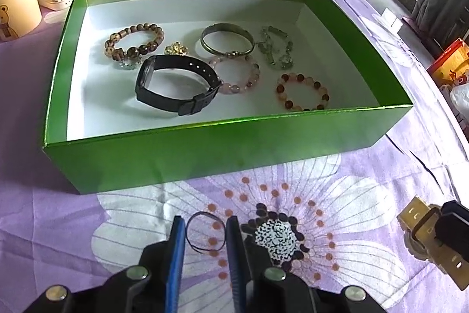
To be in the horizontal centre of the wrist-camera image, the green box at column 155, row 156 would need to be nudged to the right.
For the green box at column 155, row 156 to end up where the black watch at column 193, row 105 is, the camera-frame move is 2.0 centimeters right, 4.2 centimeters up and 6.0 centimeters forward.
